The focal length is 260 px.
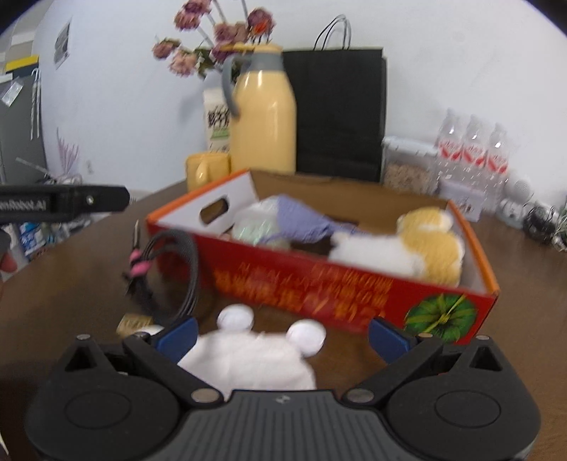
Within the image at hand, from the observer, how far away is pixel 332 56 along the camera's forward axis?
1.469ft

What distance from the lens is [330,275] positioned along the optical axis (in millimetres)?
191

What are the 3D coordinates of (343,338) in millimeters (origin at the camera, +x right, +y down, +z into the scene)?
(50, 70, 212)

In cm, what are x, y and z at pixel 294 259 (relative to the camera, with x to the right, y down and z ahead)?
(0.7, 0.3, 19.6)

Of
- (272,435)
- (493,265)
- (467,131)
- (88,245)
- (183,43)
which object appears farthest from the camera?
(183,43)

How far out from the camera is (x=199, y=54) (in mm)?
509

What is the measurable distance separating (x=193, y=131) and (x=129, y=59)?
575mm

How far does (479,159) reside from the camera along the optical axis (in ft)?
1.48

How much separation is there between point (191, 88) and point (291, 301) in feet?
2.87

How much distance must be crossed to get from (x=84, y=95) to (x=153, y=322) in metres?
1.67

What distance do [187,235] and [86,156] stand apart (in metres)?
1.66

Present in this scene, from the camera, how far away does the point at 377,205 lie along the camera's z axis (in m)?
0.37

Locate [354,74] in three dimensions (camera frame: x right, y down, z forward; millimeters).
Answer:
(147, -382, 445)

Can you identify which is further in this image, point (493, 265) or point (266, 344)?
point (493, 265)

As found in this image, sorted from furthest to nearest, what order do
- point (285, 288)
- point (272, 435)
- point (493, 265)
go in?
point (493, 265), point (285, 288), point (272, 435)

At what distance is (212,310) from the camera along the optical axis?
0.789ft

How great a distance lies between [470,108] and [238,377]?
27.53 inches

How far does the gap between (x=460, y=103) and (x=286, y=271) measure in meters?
0.61

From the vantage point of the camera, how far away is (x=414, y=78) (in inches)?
18.49

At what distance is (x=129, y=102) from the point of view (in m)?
0.89

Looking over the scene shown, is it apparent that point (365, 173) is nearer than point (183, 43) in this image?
Yes

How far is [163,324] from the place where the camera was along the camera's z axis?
0.21 meters

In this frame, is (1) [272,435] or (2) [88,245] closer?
(1) [272,435]
